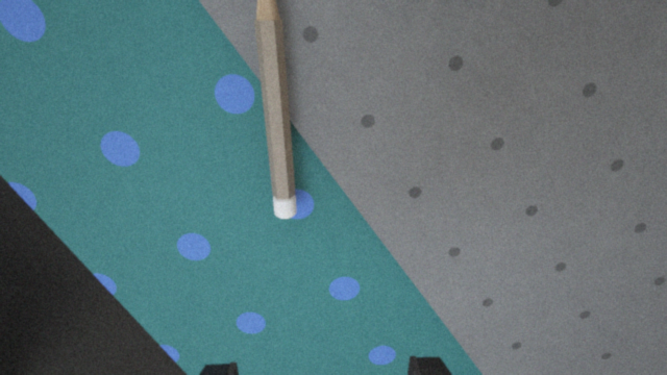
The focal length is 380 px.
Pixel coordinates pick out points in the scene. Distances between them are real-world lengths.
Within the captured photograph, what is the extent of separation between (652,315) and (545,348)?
5.5 centimetres

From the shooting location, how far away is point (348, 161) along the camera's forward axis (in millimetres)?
151

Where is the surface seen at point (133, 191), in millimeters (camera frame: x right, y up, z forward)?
(-82, -1, 156)

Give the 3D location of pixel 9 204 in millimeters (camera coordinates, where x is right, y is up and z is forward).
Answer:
(-835, -44, 987)

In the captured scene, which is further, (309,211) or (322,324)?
(322,324)

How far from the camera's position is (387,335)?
0.648 ft

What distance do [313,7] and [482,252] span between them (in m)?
0.125

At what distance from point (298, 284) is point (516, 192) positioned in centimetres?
10.5

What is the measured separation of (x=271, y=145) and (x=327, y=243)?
0.055m

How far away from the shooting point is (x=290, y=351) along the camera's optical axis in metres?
0.200

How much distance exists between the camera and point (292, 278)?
0.179 meters

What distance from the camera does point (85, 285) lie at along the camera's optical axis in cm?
111.1

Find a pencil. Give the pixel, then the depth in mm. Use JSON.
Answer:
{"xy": [275, 106], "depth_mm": 132}

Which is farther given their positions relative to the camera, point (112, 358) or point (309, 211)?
point (112, 358)

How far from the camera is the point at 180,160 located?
151 millimetres

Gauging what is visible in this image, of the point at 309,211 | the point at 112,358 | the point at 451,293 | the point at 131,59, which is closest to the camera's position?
the point at 131,59

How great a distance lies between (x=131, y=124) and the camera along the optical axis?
14.4 cm

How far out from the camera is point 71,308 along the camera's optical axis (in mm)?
1147
